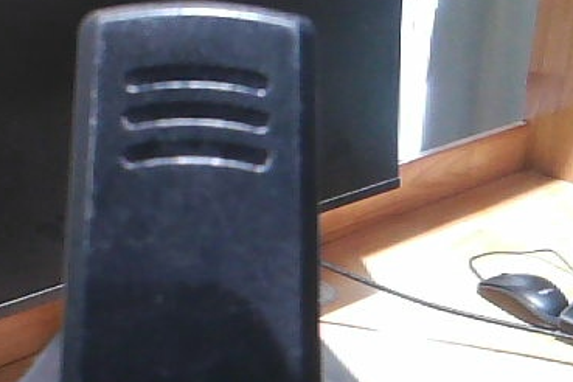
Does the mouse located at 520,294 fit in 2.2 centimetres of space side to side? No
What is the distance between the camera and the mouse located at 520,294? Close to 86.1 centimetres.
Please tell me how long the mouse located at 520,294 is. Looks like 8.2 centimetres.
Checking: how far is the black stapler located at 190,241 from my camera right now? It's roughly 9.9 centimetres from the lens.
